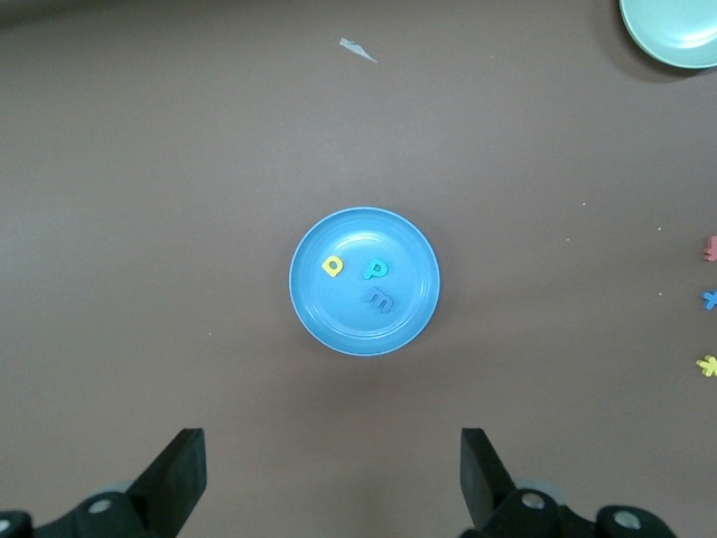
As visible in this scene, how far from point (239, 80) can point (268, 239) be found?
21.1 centimetres

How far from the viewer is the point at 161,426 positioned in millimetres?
630

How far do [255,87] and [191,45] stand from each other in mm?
101

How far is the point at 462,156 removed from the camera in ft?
1.874

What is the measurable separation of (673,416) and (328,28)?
0.709 m

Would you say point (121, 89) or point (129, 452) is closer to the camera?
point (121, 89)

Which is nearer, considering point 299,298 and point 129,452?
point 299,298

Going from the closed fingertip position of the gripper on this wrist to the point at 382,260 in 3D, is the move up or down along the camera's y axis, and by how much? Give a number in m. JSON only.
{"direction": "up", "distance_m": 0.080}

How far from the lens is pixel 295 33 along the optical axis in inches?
21.94

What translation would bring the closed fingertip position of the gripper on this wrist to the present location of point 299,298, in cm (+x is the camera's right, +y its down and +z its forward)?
(-7.3, -2.9, 41.5)

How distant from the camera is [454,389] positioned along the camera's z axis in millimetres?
610

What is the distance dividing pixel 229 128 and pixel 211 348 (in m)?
0.303

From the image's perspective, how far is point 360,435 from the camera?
2.042ft

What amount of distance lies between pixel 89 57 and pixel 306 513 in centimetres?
70.3

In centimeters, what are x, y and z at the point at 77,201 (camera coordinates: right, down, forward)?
(-39.1, -10.0, 59.2)

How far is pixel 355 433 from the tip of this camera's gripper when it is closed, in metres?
0.487

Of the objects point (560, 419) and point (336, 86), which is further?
point (560, 419)

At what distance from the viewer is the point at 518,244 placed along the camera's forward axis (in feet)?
1.914

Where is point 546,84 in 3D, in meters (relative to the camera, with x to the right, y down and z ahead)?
(0.238, -0.244, 0.557)

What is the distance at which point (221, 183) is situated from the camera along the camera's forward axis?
0.584 meters

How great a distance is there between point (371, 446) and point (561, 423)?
273 mm

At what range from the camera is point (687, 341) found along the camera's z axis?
59.3 centimetres

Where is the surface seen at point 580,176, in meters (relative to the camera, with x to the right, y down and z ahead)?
(0.289, -0.129, 0.570)

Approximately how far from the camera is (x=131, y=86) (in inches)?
22.49

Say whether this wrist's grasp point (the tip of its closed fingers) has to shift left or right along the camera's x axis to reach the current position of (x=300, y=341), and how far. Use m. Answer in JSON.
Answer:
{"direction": "left", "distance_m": 0.075}
